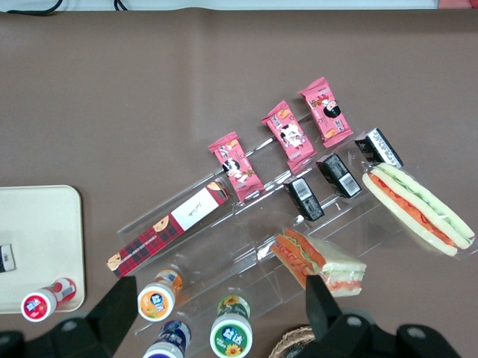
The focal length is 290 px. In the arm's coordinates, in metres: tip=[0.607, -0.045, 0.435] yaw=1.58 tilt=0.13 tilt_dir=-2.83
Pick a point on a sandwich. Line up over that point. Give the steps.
Sandwich: at (422, 212)
Spot straight below the gripper: (247, 204)
Gap right in the image: about 0.236 m
Gap up in the image: about 0.004 m
Image right, in the arm's axes = (cos(yaw), sin(yaw)) = (cos(1.58), sin(1.58)) = (-0.009, 1.000)
Image up, in the arm's axes = (-sin(yaw), cos(yaw)) = (-1.000, -0.009)
Move = gap right * image right + gap up * image up = 0.236 * (-0.009, 1.000) + 0.004 * (-1.000, -0.009) = (-0.006, 0.236) m
Goal = tip + move = (0.607, -0.045) + (-0.006, 0.236) = (0.601, 0.191) m
Distance to move = sqrt((-0.006)^2 + 0.236^2) = 0.236 m
Already lined up (within 0.02 m)? 0.236 >= 0.02, so no
